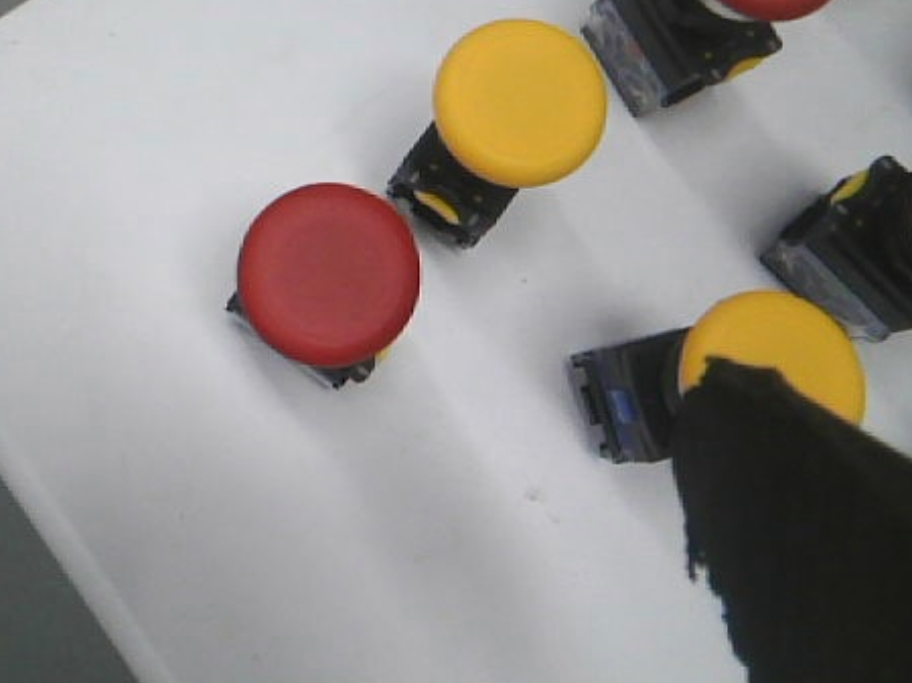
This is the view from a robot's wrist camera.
Query: the red button at pixel (329, 268) broader than 1 inch
True or false?
Result: true
Query: the yellow button at pixel (519, 96) how wide
Measure in inches.
Result: 1.4
Query: Straight-line distance, the red button at pixel (329, 268) to the yellow button at pixel (519, 96), in inches?
Result: 2.2
